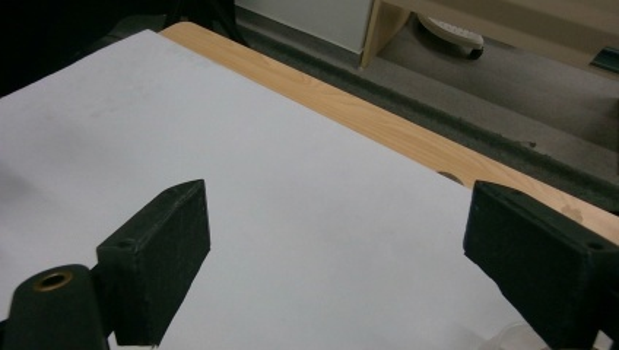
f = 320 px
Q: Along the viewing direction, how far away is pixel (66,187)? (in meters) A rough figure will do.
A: 0.34 m
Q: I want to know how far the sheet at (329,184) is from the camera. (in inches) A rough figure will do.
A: 14 in
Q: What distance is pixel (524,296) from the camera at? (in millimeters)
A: 77 mm
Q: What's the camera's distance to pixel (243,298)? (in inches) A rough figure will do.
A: 11 in
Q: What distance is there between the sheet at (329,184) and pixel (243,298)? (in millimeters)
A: 153 mm
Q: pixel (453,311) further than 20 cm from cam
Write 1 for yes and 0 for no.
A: 1
